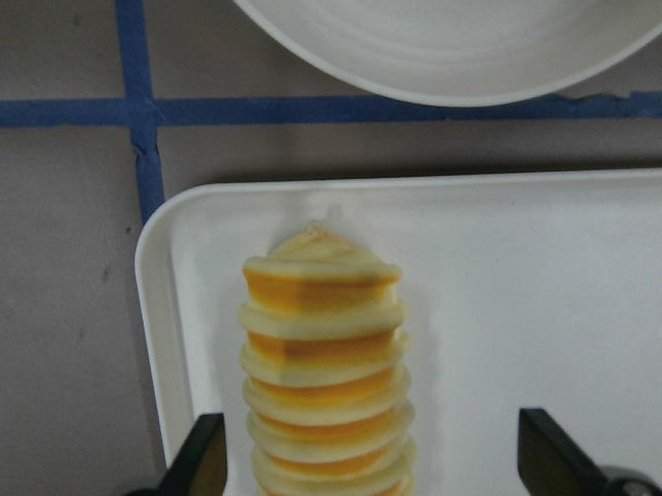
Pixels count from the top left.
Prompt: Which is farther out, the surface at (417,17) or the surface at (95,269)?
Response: The surface at (95,269).

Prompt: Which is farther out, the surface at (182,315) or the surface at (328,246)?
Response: The surface at (182,315).

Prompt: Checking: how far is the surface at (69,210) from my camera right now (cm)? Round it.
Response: 19 centimetres.

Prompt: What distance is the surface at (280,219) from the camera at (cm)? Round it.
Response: 19 centimetres.

